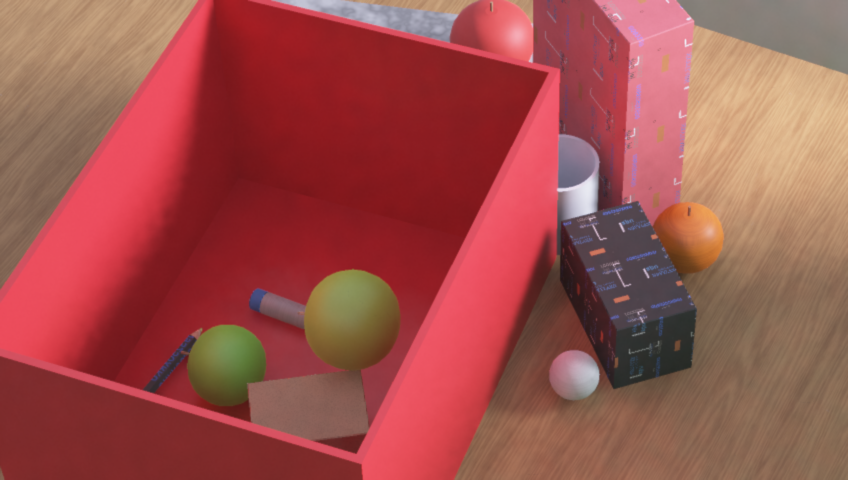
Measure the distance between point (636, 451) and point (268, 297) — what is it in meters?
0.33

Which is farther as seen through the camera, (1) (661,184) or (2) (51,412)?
(1) (661,184)

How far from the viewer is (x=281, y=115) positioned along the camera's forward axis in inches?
70.83

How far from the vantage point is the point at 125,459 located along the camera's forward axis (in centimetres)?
150.9

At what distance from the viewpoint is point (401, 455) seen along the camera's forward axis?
1.49 m

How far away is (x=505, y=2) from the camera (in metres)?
1.93

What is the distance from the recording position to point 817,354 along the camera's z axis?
5.677 feet

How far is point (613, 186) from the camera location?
1.79 m

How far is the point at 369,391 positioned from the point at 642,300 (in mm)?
232

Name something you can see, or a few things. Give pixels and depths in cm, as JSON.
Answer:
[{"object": "box", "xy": [627, 294], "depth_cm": 168.2}]

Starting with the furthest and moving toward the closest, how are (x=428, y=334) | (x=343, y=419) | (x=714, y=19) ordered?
(x=714, y=19) → (x=343, y=419) → (x=428, y=334)

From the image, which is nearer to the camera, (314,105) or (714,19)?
(314,105)

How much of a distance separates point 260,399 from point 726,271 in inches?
16.97

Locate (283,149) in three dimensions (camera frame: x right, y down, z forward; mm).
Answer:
(-121, -78, 1830)

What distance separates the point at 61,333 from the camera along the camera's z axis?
1613mm

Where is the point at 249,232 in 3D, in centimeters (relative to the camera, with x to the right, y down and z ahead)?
(-15.0, -0.6, 183.7)

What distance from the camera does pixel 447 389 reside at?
1566 mm

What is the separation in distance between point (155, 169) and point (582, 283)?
1.166 feet
